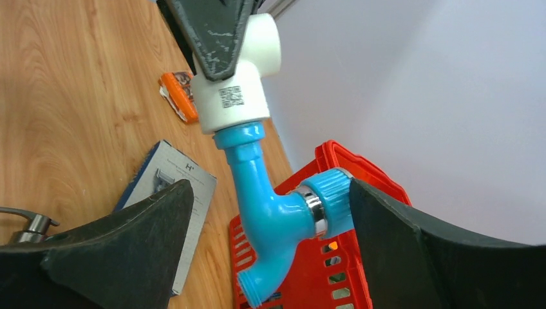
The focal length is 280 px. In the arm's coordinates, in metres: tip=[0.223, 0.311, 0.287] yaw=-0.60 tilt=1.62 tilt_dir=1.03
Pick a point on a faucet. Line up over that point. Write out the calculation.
Faucet: pixel (298, 215)
Spot straight below the gripper: (67, 294)
Offset right in the image ≈ 0.017 m
Offset up in the image ≈ -0.015 m (measured in the arm's xy plane; from this camera angle, the point appears above the landing spot)
Image right, in the arm's axes = (cos(yaw), sin(yaw)) = (cos(-0.60), sin(-0.60)) = (0.825, -0.565)
Image up, in the arm's axes = (-sin(yaw), cos(yaw)) = (0.565, 0.825)
Move = offset right · image right + offset up · image up = 0.017 · (0.825, -0.565) + (-0.015) · (0.565, 0.825) = (0.006, -0.022) m
Target = tip + move = (0.223, 0.311) + (0.006, -0.022) = (0.229, 0.289) m
Distance to move = √(0.006² + (-0.022)²) = 0.023 m
Lined up to begin with (within 0.02 m)? 0.023 ≥ 0.02, so no
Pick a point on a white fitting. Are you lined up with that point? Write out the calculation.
White fitting: pixel (230, 99)
Spot straight below the gripper: (67, 294)
Offset right in the image ≈ -0.042 m (measured in the arm's xy plane; from this camera angle, the point appears right of the landing spot)
Offset up in the image ≈ 0.016 m
Image right, in the arm's axes = (cos(yaw), sin(yaw)) = (cos(-0.60), sin(-0.60)) = (0.825, -0.565)
Image up, in the arm's axes = (-sin(yaw), cos(yaw)) = (0.565, 0.825)
Move = offset right · image right + offset up · image up = -0.042 · (0.825, -0.565) + 0.016 · (0.565, 0.825) = (-0.026, 0.037) m
Target = tip + move = (0.223, 0.311) + (-0.026, 0.037) = (0.197, 0.348) m
Distance to move = √((-0.026)² + 0.037²) = 0.045 m
Lined up (within 0.02 m)? 0.045 ≥ 0.02, so no
